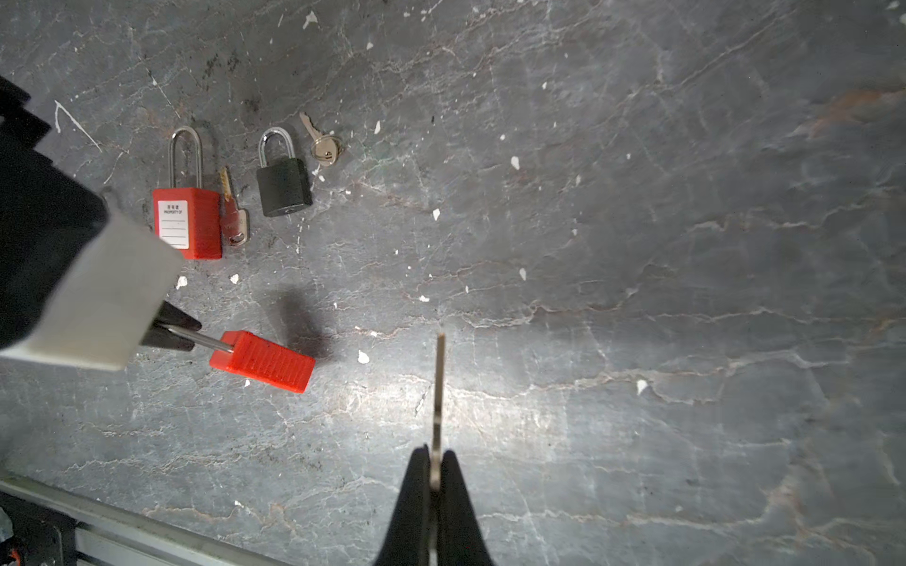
Where would the padlock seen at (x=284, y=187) be in the camera's coordinate system (x right, y forward, z up)? Give x, y, z in millimetres. (-94, 202, 56)
In millimetres, what is the displacement from the camera's optical center to the key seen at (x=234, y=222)? Use the axes x right, y forward, z up. (-140, 225, 39)
